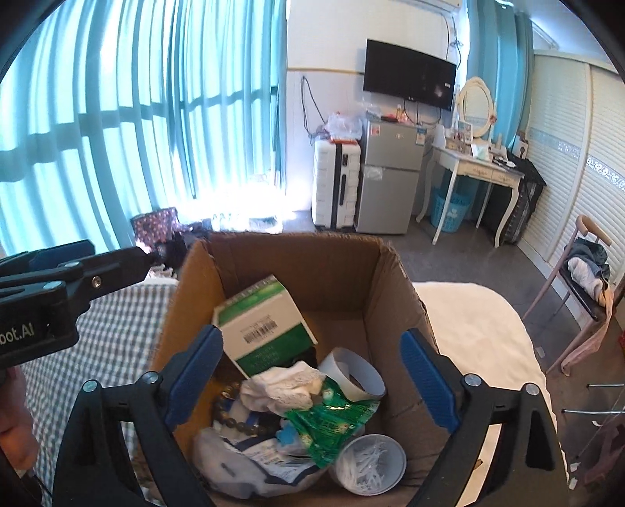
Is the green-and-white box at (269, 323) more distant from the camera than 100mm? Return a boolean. true
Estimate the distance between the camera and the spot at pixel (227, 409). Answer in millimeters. The image puts the spot at pixel (227, 409) at a depth of 221mm.
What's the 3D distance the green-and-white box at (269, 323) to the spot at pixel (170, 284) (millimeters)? The actual distance between the green-and-white box at (269, 323) and the spot at pixel (170, 284) is close to 265mm.
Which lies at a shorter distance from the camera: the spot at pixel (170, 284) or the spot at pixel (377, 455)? Of the spot at pixel (170, 284) and the spot at pixel (377, 455), the shallower in depth is the spot at pixel (377, 455).
